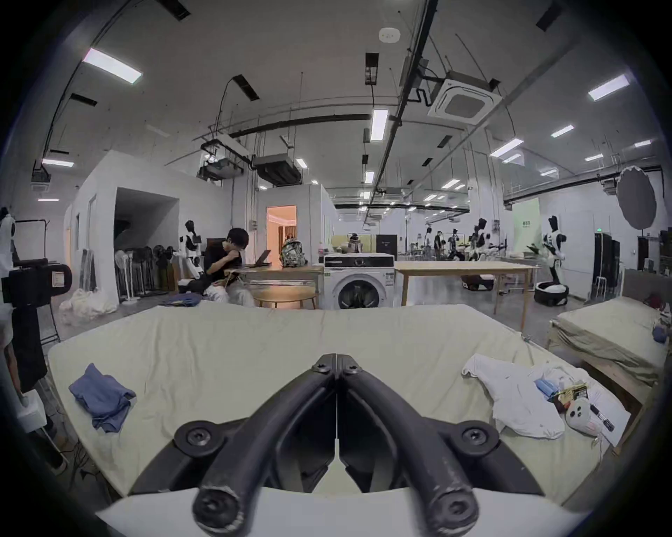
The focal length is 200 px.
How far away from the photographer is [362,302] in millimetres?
1713

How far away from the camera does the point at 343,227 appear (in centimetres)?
870.1

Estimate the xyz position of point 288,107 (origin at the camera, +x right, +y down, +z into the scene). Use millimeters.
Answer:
(-1401, -4805, 4565)

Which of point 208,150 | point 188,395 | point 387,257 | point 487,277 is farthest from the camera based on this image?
point 208,150

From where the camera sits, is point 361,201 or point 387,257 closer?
point 387,257

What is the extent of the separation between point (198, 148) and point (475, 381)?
7.74 meters

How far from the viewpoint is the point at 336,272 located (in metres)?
1.64

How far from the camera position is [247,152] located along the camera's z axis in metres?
4.29

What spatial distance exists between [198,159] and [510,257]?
9260 millimetres

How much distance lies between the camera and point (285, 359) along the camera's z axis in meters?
0.60

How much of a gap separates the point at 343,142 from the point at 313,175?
2210mm

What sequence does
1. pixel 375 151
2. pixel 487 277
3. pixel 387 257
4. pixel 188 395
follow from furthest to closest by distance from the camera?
1. pixel 375 151
2. pixel 487 277
3. pixel 387 257
4. pixel 188 395

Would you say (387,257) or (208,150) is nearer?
(387,257)

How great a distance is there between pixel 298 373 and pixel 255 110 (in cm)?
699.8

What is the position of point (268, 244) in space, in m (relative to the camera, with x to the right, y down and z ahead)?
(-2.408, -0.852, 6.799)

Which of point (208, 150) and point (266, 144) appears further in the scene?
point (266, 144)

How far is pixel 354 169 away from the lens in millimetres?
8282

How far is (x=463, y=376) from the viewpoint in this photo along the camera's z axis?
1.403ft

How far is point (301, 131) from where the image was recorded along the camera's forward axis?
6.11 meters

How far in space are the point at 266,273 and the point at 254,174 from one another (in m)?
6.02

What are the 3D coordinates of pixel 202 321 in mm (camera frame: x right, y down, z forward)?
(-670, 266, 831)

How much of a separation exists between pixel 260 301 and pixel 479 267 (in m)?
2.23

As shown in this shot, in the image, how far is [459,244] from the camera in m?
5.98
